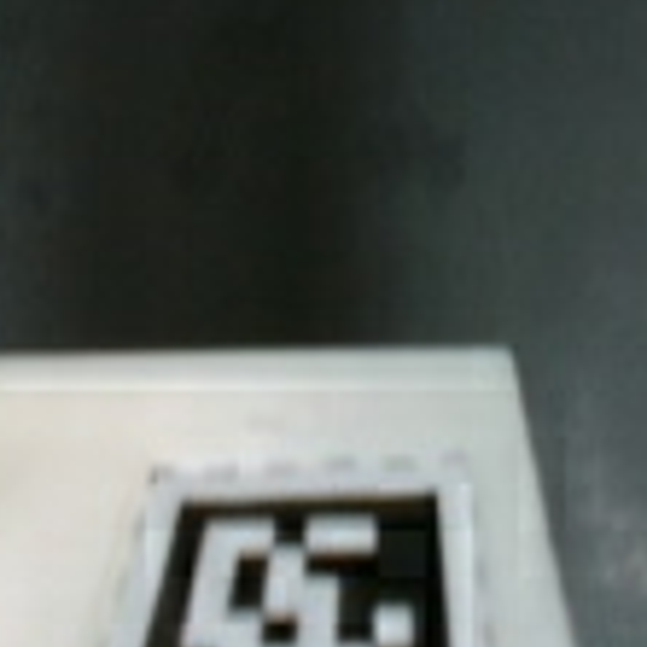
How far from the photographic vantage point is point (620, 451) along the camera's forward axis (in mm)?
136

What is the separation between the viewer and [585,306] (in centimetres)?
13.1

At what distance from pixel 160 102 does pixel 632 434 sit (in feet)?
0.243

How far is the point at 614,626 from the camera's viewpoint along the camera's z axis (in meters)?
0.142

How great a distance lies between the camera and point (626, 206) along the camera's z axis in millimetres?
127

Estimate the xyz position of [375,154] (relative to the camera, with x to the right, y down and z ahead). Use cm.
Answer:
(0.7, -1.3, 12.9)

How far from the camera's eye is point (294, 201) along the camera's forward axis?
13.2cm

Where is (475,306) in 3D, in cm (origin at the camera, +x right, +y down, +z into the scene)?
(2.2, -0.1, 13.3)

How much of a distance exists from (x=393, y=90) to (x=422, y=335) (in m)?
0.021

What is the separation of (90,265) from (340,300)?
0.120ft

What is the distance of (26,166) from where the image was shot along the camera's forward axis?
13.5cm

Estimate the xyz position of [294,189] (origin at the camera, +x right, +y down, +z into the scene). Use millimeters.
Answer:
(-4, -11, 131)

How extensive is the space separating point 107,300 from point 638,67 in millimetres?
78

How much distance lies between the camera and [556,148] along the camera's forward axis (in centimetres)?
12.6

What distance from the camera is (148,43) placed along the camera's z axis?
12.9 cm

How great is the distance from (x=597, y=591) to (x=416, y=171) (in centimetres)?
4.8

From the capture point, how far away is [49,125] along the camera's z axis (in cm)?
13.3
